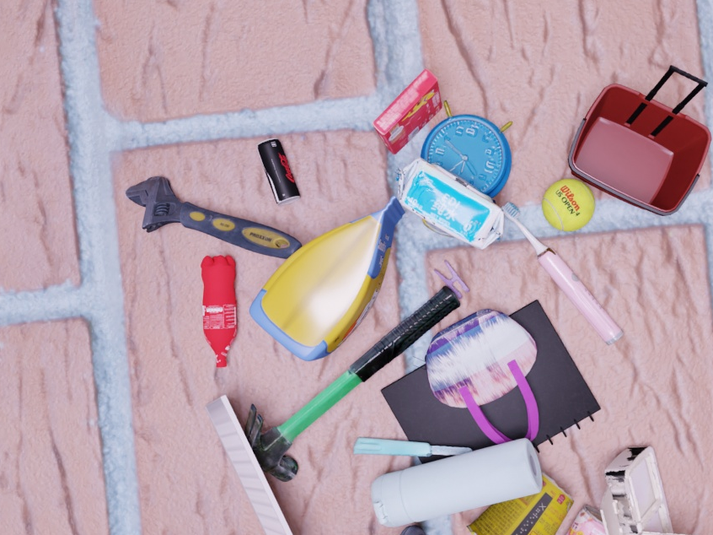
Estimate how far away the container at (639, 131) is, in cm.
89.1
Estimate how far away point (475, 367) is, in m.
0.916
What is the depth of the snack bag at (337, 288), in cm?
91.9
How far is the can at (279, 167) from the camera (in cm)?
98.5
